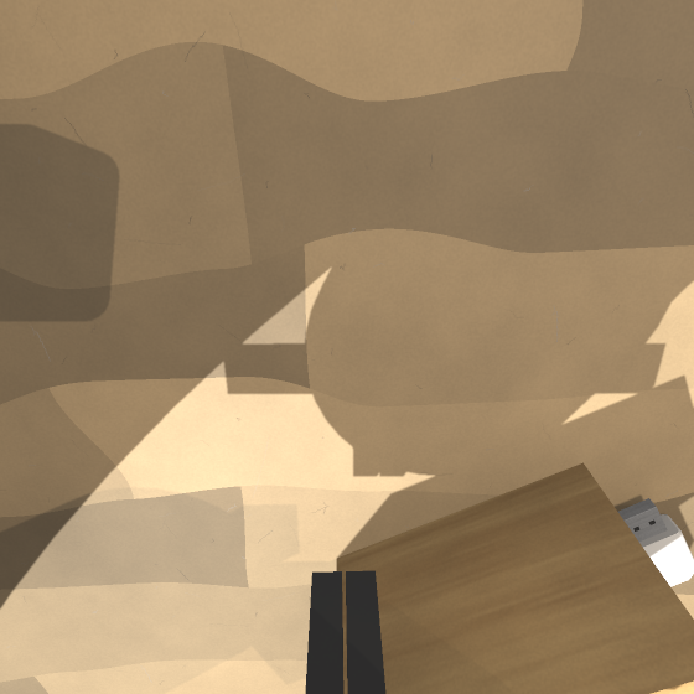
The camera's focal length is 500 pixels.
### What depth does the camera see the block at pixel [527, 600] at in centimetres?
13.3 centimeters

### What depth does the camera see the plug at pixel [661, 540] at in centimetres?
16.5 centimeters

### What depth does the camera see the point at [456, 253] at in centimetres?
13.5 centimeters

